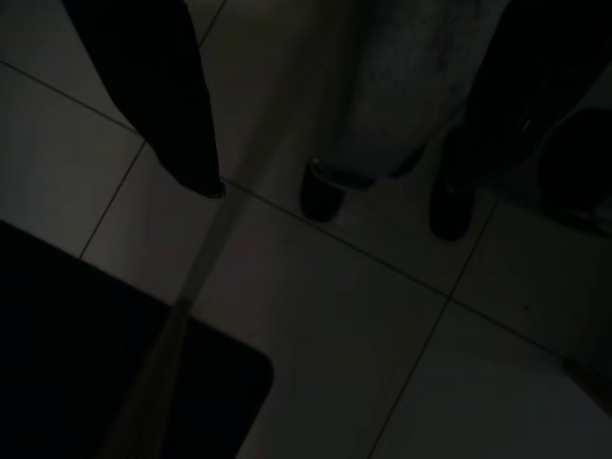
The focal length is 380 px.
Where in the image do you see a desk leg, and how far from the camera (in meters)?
[203,263], 0.647 meters

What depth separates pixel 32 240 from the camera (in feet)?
2.103

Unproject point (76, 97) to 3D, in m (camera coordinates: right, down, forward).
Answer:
(-0.397, -0.245, 0.654)

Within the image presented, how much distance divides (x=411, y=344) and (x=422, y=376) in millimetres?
57

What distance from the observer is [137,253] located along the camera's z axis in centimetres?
64.6

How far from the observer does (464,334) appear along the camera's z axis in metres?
0.652

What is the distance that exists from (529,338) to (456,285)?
0.157m

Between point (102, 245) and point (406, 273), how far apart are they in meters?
0.518

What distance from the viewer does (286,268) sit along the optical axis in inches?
25.52

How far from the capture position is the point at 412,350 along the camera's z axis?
651 mm

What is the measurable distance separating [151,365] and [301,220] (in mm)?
327

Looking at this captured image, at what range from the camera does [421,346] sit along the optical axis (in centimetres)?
65.1

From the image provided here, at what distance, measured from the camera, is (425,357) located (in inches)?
25.63

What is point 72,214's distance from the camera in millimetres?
646

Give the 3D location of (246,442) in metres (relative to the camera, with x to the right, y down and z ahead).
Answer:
(-0.101, 0.341, 0.639)
